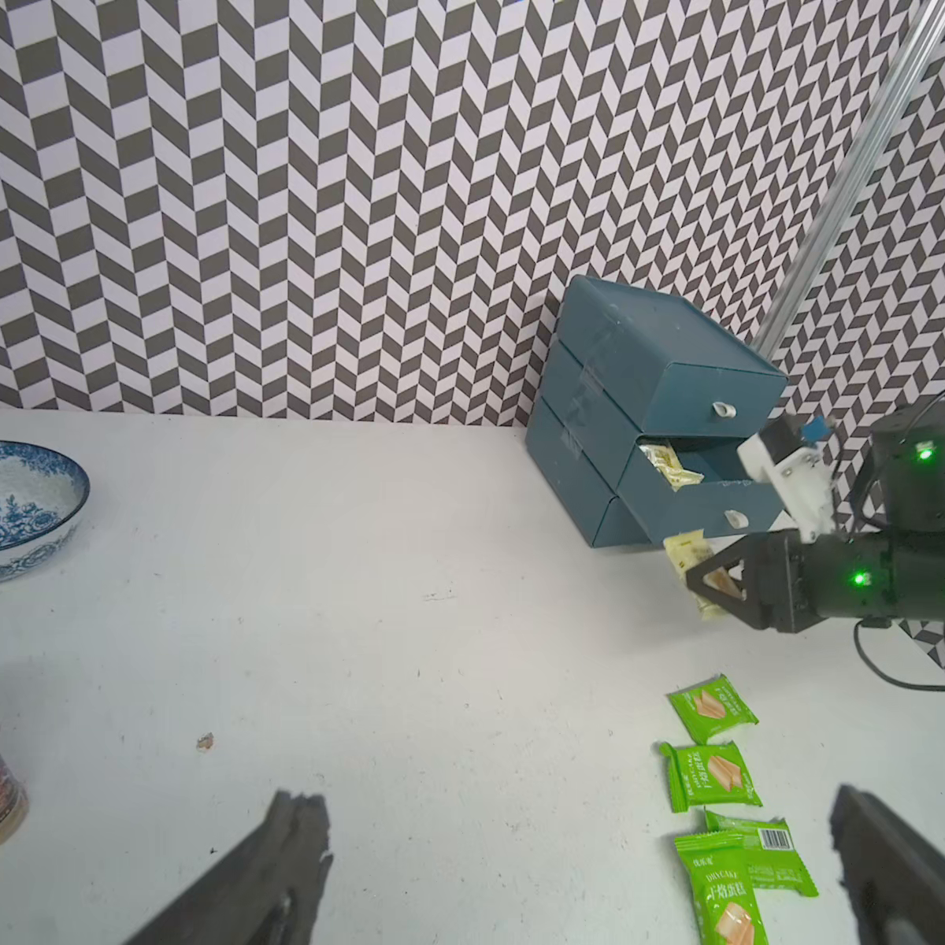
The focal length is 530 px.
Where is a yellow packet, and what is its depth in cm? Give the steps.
Position in the image: (662, 457)
Opposite edges: (644, 443), (690, 485)
Apparent size = sqrt((690 - 644)^2 + (485 - 443)^2) = 62 px
Physical size: about 6.7 cm
Distance from the camera = focal length * physical size / apparent size = 530 * 6.7 / 62 = 57.3 cm
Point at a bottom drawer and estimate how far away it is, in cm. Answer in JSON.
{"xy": [599, 513], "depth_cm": 60.9}
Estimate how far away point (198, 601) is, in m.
0.424
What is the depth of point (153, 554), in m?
0.442
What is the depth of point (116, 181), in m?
0.451
